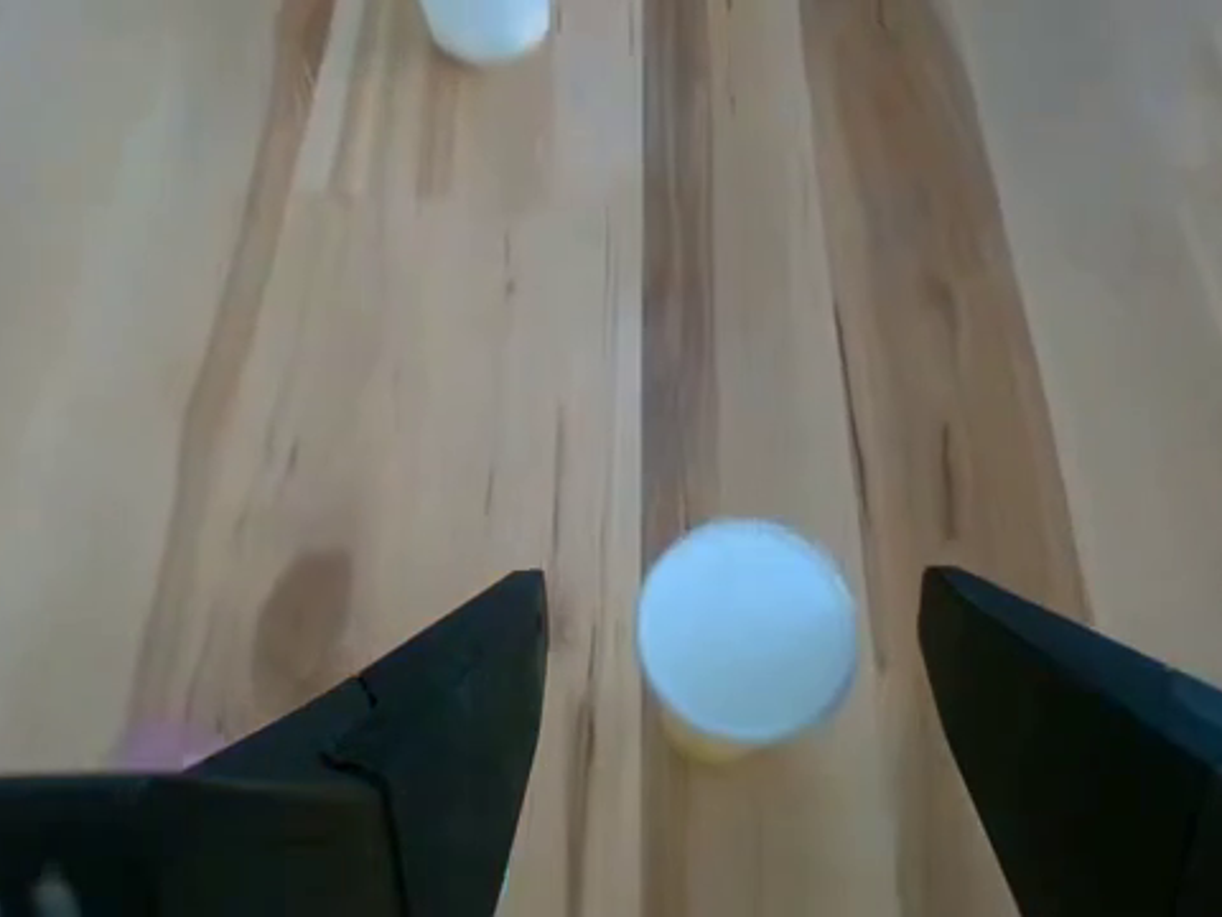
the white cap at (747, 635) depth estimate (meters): 0.097
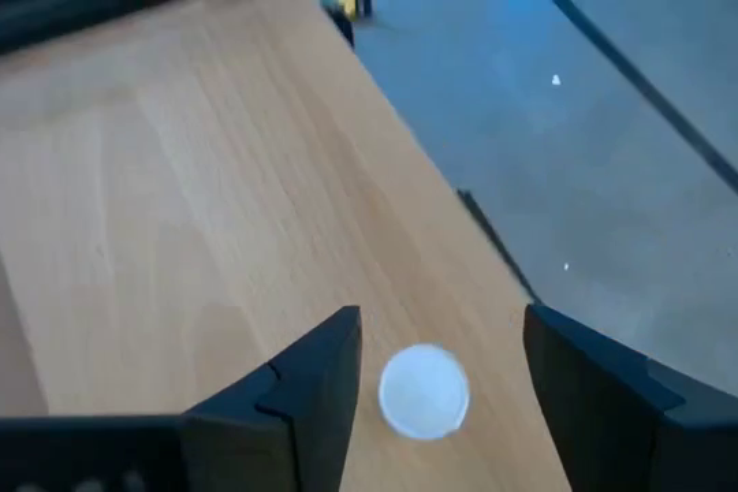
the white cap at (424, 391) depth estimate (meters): 0.127
